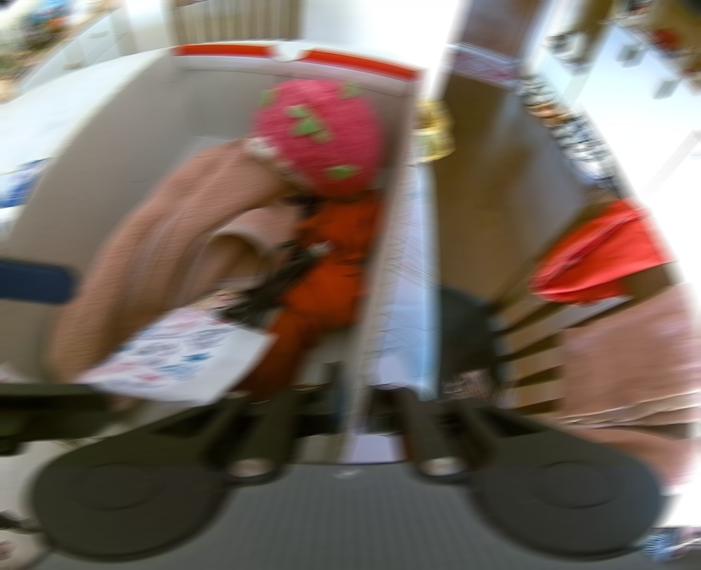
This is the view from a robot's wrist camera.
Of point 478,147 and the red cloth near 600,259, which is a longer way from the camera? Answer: point 478,147
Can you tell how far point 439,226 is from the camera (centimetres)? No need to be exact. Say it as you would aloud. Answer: one hundred eleven centimetres
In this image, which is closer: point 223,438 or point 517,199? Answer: point 223,438
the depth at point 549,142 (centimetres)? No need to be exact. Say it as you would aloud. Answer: one hundred fifty centimetres
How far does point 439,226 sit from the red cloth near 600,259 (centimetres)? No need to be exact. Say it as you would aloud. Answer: eighty-five centimetres
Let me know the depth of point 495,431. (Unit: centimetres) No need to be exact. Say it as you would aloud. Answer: six centimetres
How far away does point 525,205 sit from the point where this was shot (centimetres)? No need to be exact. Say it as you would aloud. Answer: one hundred twenty-two centimetres
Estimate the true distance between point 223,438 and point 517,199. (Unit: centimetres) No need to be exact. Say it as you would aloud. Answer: one hundred forty-five centimetres
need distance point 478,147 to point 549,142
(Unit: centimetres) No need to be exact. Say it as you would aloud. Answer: sixty-one centimetres
